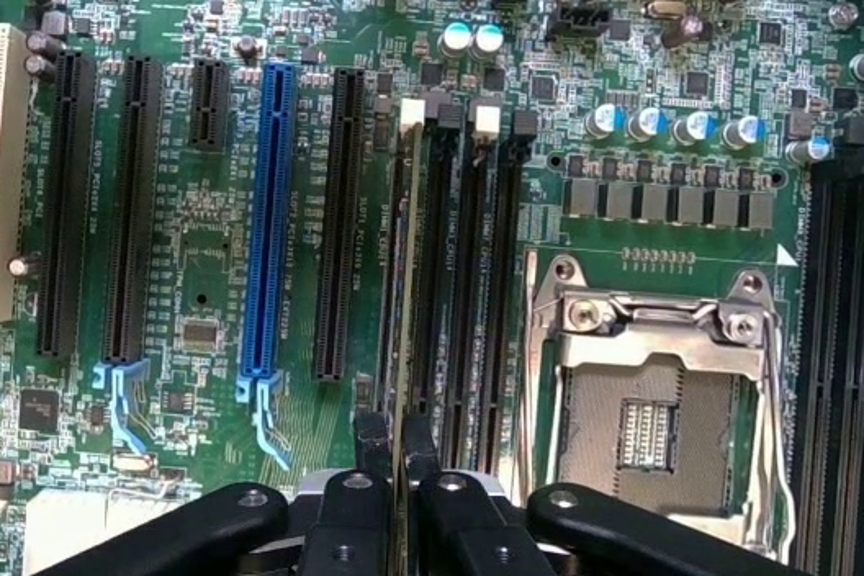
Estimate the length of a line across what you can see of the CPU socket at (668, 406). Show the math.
True span ≈ 7.7 cm
Edge pixels: (521, 395), (779, 415)
Span in the image = √((779 - 521)² + (415 - 395)²) = 259 px
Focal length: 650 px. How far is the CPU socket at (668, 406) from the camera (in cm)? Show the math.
Depth = focal length · true span / span in the image = 650 · 7.7 / 259 = 19.3 cm
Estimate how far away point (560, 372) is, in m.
0.187
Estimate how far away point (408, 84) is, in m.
0.192
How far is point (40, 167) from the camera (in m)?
0.195
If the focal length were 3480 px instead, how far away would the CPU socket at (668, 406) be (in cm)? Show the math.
Depth = focal length · true span / span in the image = 3480 · 7.7 / 259 = 103.5 cm
